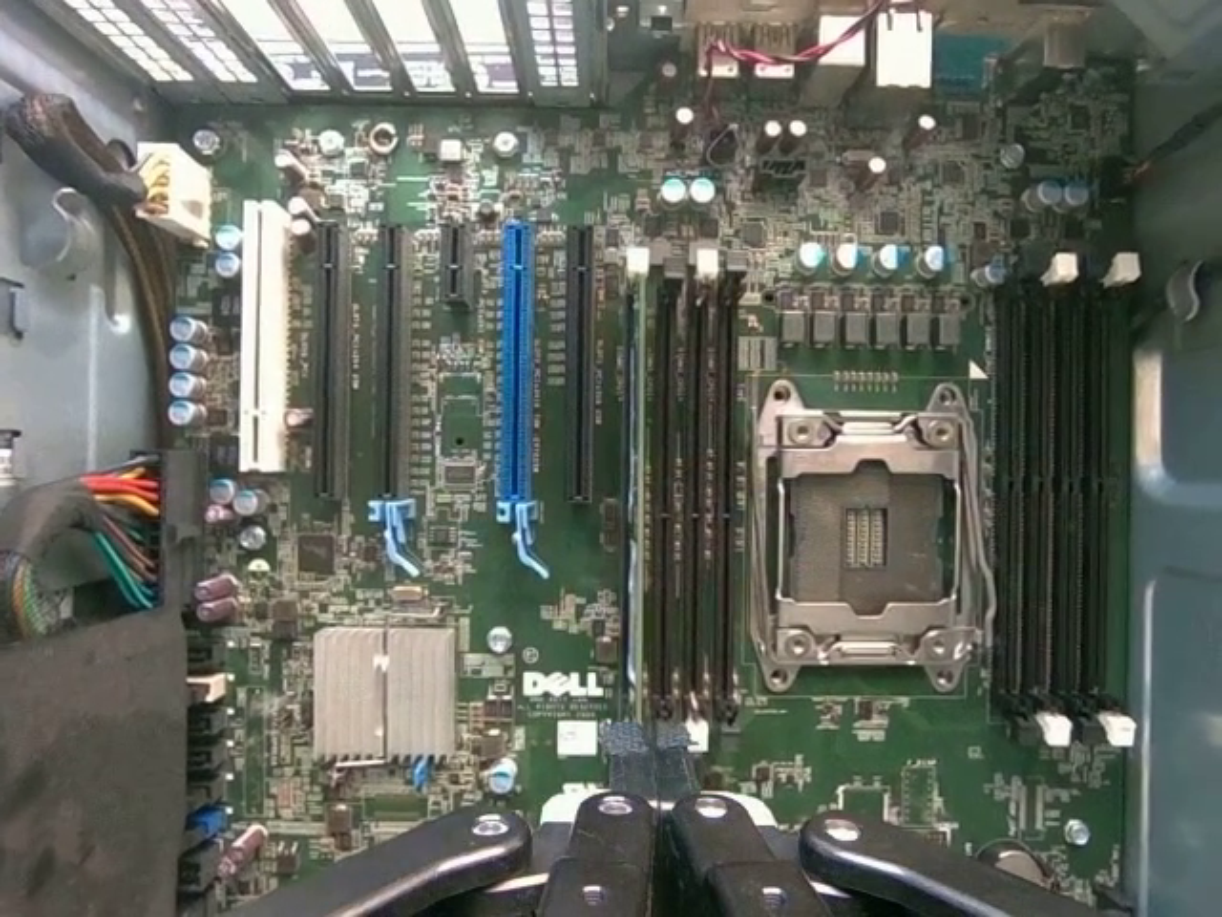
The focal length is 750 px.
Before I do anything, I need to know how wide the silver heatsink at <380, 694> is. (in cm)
4.4
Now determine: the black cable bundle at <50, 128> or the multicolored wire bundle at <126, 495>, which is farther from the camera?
multicolored wire bundle
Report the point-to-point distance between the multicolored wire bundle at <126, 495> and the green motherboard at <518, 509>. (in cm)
11.4
